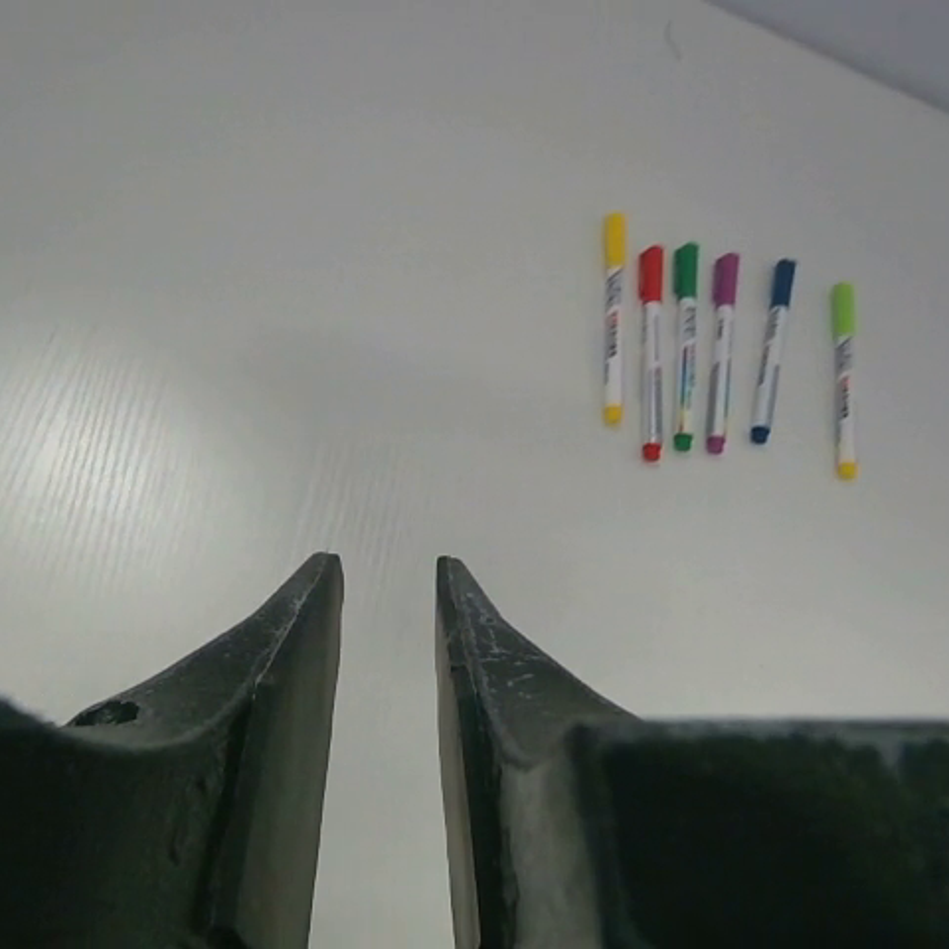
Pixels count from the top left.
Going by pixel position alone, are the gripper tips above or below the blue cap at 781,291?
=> below
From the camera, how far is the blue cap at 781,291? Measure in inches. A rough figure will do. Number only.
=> 19
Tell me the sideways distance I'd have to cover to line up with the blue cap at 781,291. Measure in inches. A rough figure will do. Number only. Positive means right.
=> 9
